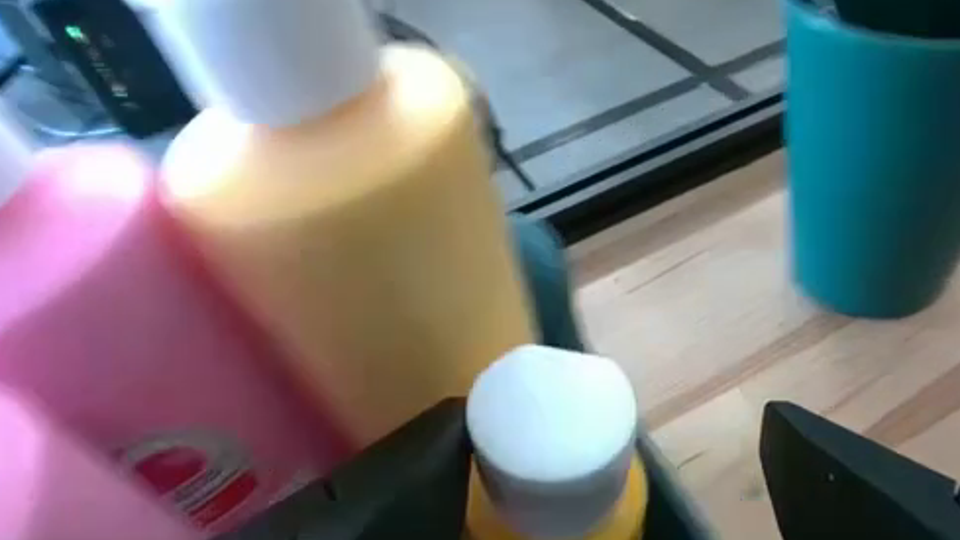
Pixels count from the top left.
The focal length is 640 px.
Query: Would a block dropped immediately to the image-left of the tall pink squeeze bottle near (x=77, y=311) crowd the space between the tall pink squeeze bottle near (x=77, y=311) and the tall yellow squeeze bottle near (x=330, y=199)?
Result: no
Query: With zero at the image's left edge, would a horizontal ruler reading at the tall yellow squeeze bottle near (x=330, y=199) exceed one at the tall pink squeeze bottle near (x=77, y=311)?
Result: yes
